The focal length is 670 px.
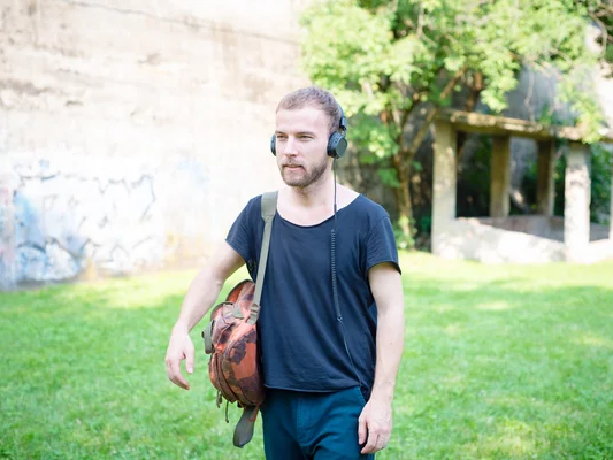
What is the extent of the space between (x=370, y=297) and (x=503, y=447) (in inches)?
113

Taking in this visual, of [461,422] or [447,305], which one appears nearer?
[461,422]

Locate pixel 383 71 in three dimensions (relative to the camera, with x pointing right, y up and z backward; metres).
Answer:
(1.60, 3.28, -13.94)

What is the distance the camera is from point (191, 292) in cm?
274

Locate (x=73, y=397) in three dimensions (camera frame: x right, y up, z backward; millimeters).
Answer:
(-2082, -1493, -6020)

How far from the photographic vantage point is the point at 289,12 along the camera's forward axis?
15746 mm

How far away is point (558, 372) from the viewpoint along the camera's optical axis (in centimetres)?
679

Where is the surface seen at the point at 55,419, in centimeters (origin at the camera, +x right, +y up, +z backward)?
(-203, -153, -546)

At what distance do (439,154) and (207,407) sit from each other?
12.7 metres

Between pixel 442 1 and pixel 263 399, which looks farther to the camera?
pixel 442 1

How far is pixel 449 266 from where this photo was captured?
15358 millimetres

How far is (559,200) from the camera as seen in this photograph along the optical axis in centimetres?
2360

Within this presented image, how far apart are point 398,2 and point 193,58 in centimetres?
458

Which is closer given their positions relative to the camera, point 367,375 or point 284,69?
point 367,375

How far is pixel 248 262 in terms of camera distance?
2.82 metres

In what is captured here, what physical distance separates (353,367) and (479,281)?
1110cm

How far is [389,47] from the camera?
13.6 meters

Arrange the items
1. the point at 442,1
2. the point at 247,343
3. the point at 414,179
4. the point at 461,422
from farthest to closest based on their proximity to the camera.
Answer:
the point at 414,179
the point at 442,1
the point at 461,422
the point at 247,343

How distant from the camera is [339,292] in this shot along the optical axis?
2532 mm

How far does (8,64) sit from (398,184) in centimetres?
953

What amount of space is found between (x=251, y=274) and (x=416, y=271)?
11890mm

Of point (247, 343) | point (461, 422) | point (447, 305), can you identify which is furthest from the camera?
point (447, 305)

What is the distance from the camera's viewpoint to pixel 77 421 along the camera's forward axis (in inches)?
213
